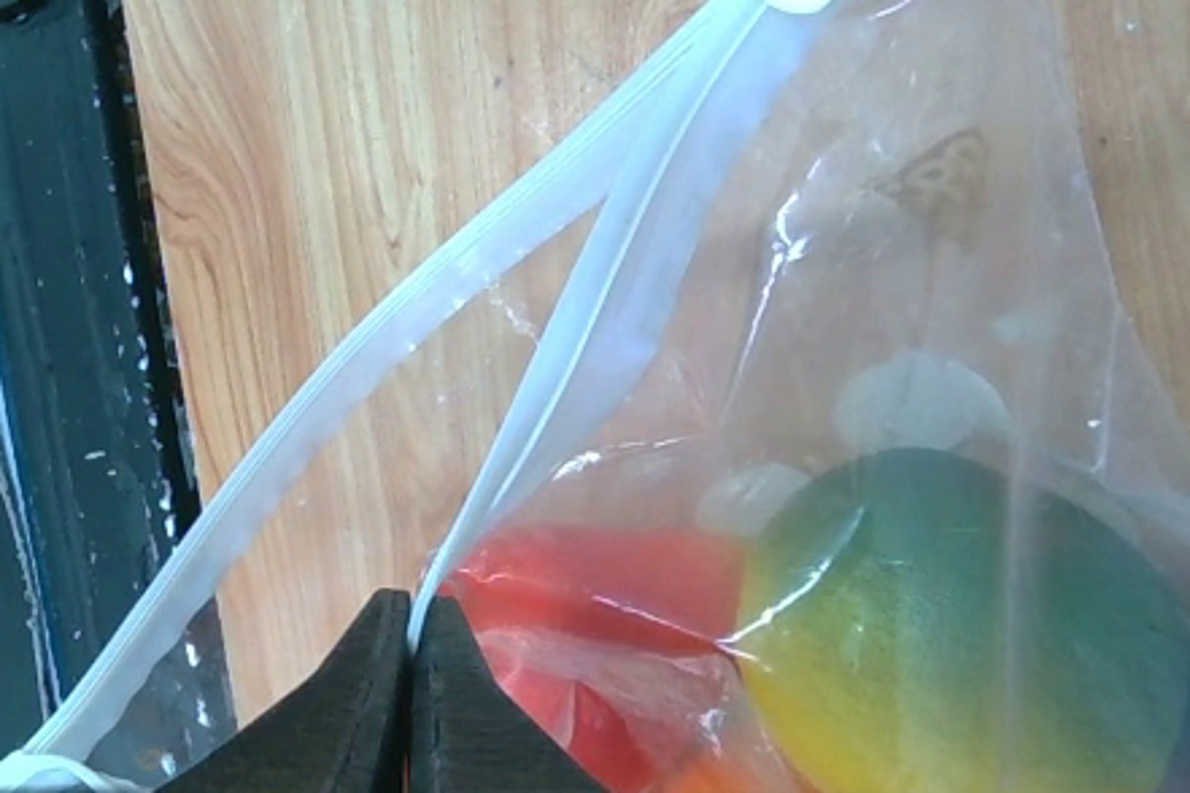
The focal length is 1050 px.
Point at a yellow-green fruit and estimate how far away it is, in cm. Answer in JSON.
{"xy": [959, 640], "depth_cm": 22.0}
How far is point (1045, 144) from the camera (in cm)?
20.8
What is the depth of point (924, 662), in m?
0.221
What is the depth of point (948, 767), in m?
0.222
